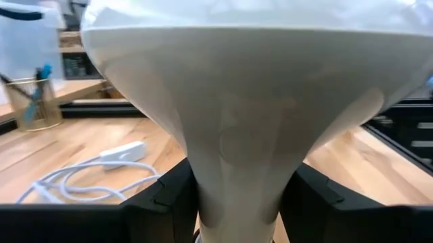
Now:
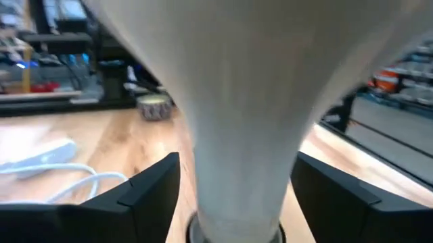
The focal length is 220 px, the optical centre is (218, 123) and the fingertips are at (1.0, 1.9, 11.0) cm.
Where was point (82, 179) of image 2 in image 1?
[146, 178]
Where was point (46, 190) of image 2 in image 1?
[120, 182]
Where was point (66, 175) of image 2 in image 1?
[136, 172]
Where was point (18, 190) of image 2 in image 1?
[103, 179]
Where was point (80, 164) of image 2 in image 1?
[146, 164]
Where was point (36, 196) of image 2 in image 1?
[112, 186]
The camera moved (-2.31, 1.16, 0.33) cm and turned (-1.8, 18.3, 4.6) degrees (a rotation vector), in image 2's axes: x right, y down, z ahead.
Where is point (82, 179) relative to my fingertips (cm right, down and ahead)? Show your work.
Match in image 1: (146, 178)
Lens distortion: small
With the camera's turn undone = (146, 178) rotated by (1.8, -18.3, -4.6) degrees = (63, 189)
Shift in x = 63 - 82 = -19 px
Pixels from centre = 63 - 218 = -155 px
Depth = (focal length * move right - pixels from centre * move ahead) / shift = (220 * (-2.31) - (-155) * 0.33) / (-19) = (-508.2 - (-51.15)) / (-19) = -457.05 / (-19) = 24.1 cm
Right of the camera ~ -15.0 cm
Down from the camera ~ 6.3 cm
From the fingertips = (right, down, depth) - fingertips = (-15.0, 6.3, 24.1) - (1.0, 1.9, 11.0) = (-16.0, 4.4, 13.1) cm
Is that point where the fingertips would close? no
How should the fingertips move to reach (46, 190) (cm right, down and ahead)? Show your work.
Match in image 1: (120, 182)
Lens distortion: small
With the camera's turn undone = (120, 182) rotated by (1.8, -18.3, -4.6) degrees = (26, 200)
Shift in x = 26 - 46 = -20 px
Pixels from centre = 26 - 218 = -192 px
Depth = (focal length * move right - pixels from centre * move ahead) / shift = (220 * (-2.31) - (-192) * 0.33) / (-20) = (-508.2 - (-63.36)) / (-20) = -444.84 / (-20) = 22.2 cm
Right of the camera ~ -17.6 cm
Down from the camera ~ 6.8 cm
From the fingertips = (right, down, depth) - fingertips = (-17.6, 6.8, 22.2) - (1.0, 1.9, 11.0) = (-18.6, 4.9, 11.2) cm
Is that point where the fingertips would close? no
